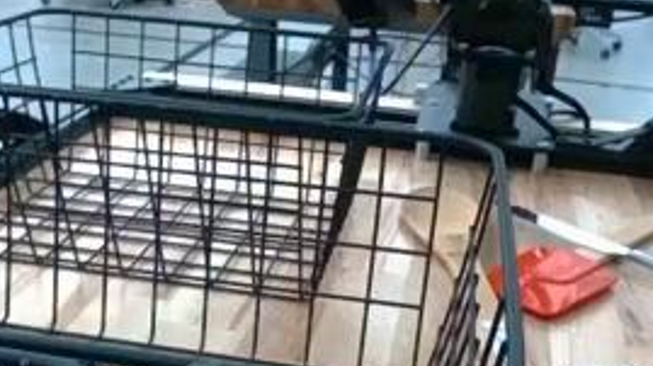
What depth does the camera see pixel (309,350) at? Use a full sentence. Measured from the camera, pixel (309,350) is 46.2 cm away.
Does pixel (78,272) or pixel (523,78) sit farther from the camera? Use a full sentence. Of pixel (78,272) and pixel (523,78), the more distant from the viewpoint is pixel (523,78).
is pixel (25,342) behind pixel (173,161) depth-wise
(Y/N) N
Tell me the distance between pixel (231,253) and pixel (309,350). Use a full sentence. Going straight from pixel (231,253) to pixel (309,350) covers 13.7 cm.
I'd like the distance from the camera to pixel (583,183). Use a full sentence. Seen from the camera, pixel (583,183) lies at a depth of 72.9 cm.
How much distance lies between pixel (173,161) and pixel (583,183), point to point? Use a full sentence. As the crow flies, pixel (173,161) to pixel (583,183) is 38.0 cm.
